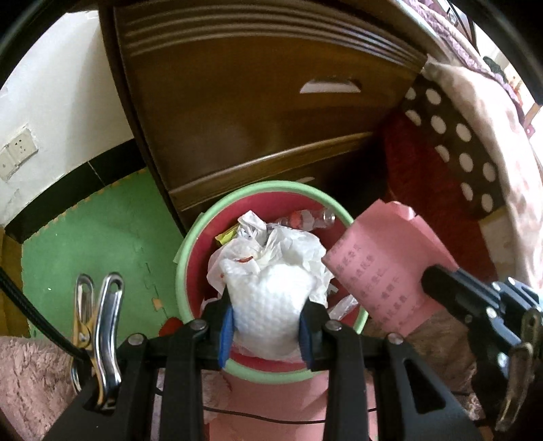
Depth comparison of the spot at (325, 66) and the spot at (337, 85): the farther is the spot at (337, 85).
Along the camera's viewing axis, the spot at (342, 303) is 24.9 centimetres out.
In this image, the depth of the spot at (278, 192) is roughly 28.0 centimetres.
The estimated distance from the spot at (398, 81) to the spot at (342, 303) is 33.8 centimetres.
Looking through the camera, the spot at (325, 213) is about 28.6 centimetres away.
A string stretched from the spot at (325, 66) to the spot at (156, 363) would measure 24.8 centimetres.
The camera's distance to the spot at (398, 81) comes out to 20.1 centimetres.
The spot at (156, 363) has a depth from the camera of 6.3 centimetres.
